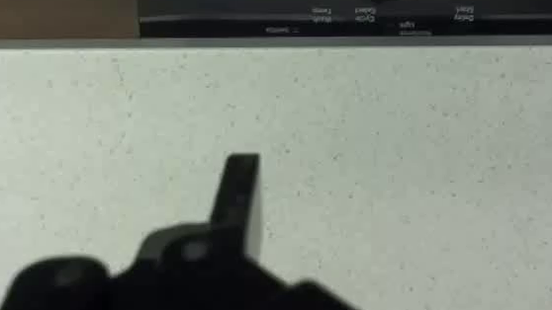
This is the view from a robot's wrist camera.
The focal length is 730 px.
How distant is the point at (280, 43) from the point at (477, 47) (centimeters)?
12.1 cm
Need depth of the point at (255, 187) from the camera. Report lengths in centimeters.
14.4 cm
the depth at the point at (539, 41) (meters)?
0.429 m
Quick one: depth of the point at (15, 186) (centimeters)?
51.4 cm
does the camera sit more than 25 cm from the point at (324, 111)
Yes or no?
yes
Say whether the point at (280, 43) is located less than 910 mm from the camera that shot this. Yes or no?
yes
